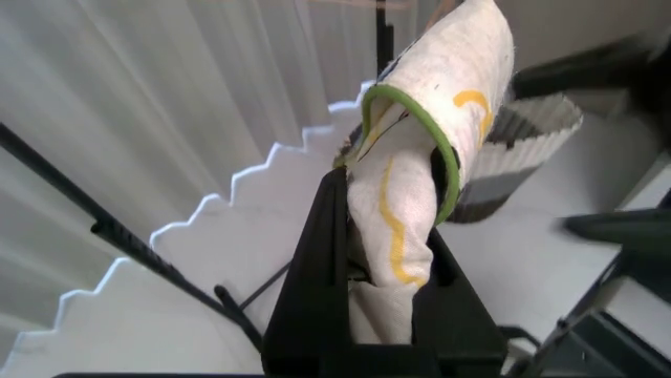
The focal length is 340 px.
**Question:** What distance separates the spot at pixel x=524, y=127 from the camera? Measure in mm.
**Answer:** 1163

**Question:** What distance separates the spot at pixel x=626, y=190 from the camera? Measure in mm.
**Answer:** 1289

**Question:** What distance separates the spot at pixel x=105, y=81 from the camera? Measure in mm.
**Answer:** 965

